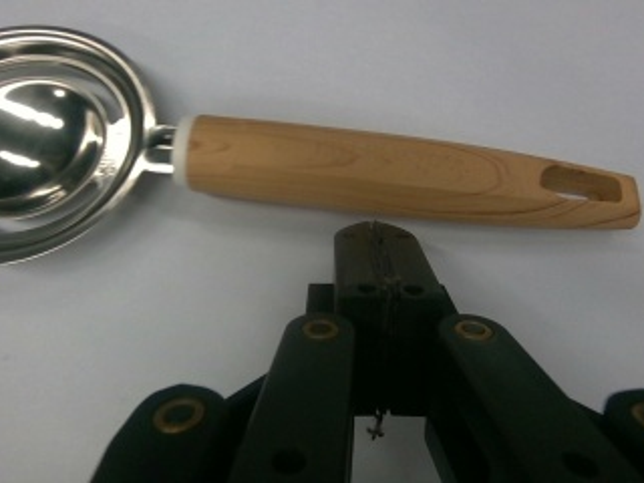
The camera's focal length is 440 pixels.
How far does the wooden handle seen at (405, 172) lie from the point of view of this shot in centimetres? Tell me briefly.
That's 11.8 cm.

